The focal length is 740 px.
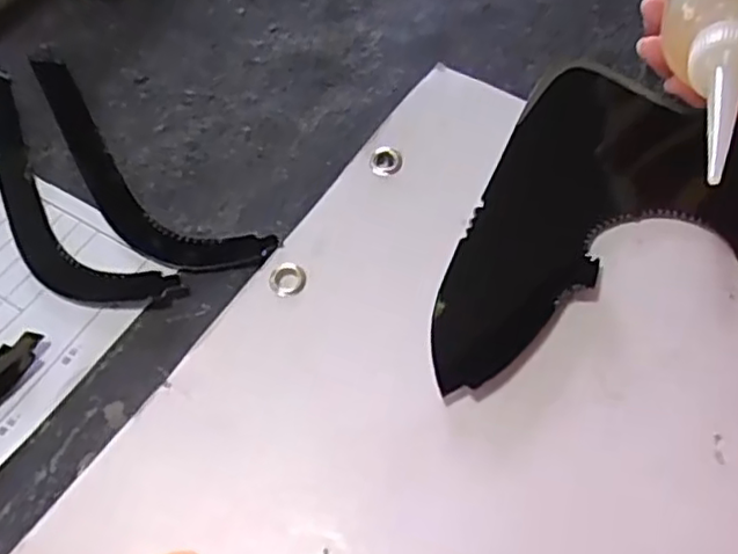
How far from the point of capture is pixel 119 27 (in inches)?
17.46

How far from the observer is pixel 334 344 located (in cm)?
32.1

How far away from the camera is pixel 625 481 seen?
28.5cm

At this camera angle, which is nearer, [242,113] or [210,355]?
[210,355]

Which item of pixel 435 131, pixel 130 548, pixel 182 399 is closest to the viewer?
pixel 130 548

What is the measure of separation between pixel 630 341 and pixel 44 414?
0.810 ft

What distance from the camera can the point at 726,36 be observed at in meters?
0.28

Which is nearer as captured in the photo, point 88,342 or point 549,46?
point 88,342

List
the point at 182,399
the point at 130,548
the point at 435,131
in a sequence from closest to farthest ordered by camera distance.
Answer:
the point at 130,548, the point at 182,399, the point at 435,131

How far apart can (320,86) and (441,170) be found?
0.289 ft

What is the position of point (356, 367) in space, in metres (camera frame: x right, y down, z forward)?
(-0.005, 0.038, 0.316)

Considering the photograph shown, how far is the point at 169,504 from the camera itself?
29.0 cm

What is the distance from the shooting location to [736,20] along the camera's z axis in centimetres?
28.2

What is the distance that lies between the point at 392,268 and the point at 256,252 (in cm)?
6.4

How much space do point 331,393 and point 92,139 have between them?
0.20 meters

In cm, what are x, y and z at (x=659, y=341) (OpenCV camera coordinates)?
(12.2, 2.7, 31.3)

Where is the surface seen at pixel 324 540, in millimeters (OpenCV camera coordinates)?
(-16, 96, 279)

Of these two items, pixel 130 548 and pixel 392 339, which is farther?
pixel 392 339

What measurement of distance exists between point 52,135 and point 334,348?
0.670ft

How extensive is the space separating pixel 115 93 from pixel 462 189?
0.21 metres

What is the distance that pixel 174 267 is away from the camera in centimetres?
34.6

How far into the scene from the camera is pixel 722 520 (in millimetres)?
276

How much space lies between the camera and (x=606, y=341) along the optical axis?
0.31m
